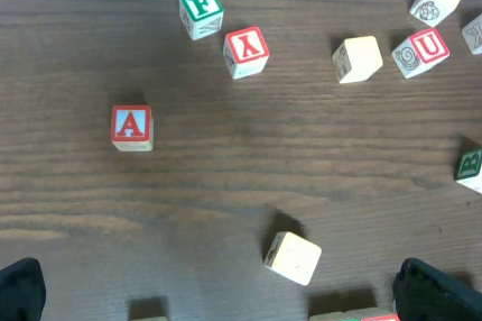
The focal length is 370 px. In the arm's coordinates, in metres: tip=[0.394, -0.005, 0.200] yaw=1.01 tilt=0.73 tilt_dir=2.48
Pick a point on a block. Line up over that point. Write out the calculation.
Block: pixel (295, 253)
Where the gripper would land: (189, 261)
Offset right in the image ≈ 0.078 m
Offset up in the image ≈ 0.008 m
Image right, in the arm's axes = (cos(yaw), sin(yaw)) = (cos(1.01), sin(1.01)) = (0.532, 0.847)
Image up, in the arm's axes = (-sin(yaw), cos(yaw)) = (-0.847, 0.532)
Move = offset right · image right + offset up · image up = 0.078 · (0.532, 0.847) + 0.008 · (-0.847, 0.532) = (0.035, 0.070) m
Target = tip + move = (0.394, -0.005) + (0.035, 0.070) = (0.429, 0.065) m
Length of the move = √(0.035² + 0.070²) = 0.078 m
Lined up already (within 0.02 m)? 0.078 ≥ 0.02, so no
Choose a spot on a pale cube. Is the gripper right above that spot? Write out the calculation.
Pale cube: pixel (357, 60)
Where the gripper would land: (189, 261)
Offset right in the image ≈ 0.139 m
Offset up in the image ≈ 0.170 m
Image right, in the arm's axes = (cos(yaw), sin(yaw)) = (cos(1.01), sin(1.01)) = (0.532, 0.847)
Image up, in the arm's axes = (-sin(yaw), cos(yaw)) = (-0.847, 0.532)
Move = offset right · image right + offset up · image up = 0.139 · (0.532, 0.847) + 0.170 · (-0.847, 0.532) = (-0.070, 0.208) m
Target = tip + move = (0.394, -0.005) + (-0.070, 0.208) = (0.324, 0.203) m
Length of the move = √((-0.070)² + 0.208²) = 0.219 m
Lined up (within 0.02 m)? 0.219 ≥ 0.02, so no
